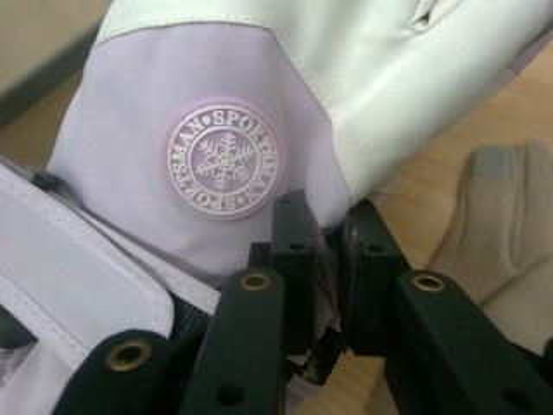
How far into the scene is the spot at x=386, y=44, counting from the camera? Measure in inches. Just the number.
3.5
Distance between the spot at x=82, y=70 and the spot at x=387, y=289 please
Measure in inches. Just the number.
8.7
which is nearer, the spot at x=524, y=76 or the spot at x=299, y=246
spot at x=299, y=246
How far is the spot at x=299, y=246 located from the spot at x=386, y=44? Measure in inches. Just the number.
2.1
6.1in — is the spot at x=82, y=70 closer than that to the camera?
No
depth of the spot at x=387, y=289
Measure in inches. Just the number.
3.0
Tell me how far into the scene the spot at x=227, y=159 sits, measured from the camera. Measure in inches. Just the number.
3.5
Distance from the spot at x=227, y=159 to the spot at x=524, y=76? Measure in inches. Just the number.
9.7
